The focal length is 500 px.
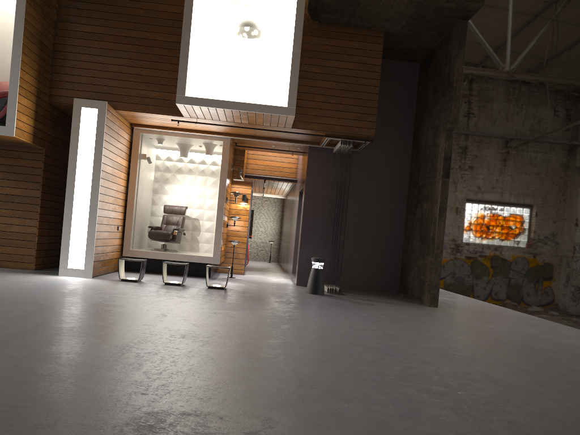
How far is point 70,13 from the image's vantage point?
9124 millimetres

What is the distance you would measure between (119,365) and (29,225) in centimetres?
671

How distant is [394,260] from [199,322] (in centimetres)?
644

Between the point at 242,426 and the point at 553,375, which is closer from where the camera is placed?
the point at 242,426

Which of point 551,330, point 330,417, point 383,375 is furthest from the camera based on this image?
point 551,330

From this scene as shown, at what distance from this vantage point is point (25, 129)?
8331mm

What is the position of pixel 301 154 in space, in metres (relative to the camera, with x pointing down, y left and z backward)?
(-2.14, -0.28, -12.26)

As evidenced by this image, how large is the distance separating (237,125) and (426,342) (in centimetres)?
586

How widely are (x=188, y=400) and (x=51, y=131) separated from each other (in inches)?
316

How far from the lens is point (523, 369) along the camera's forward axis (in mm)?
4575

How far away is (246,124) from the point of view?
942 centimetres

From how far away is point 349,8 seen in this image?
28.6 ft

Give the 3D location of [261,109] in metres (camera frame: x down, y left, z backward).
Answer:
(-2.25, 0.47, -8.44)

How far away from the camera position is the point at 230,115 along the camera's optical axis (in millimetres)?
8808

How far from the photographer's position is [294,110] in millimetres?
8475

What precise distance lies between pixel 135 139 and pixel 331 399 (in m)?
8.65

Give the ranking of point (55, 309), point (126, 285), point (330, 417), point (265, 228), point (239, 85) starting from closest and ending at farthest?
point (330, 417), point (55, 309), point (126, 285), point (239, 85), point (265, 228)

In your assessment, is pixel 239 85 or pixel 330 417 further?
pixel 239 85

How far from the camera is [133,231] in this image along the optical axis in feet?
34.8

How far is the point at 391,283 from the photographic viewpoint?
11.0 metres

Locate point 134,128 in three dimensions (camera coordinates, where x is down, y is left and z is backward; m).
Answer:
(-2.38, 3.24, -10.46)

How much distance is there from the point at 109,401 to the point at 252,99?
325 inches
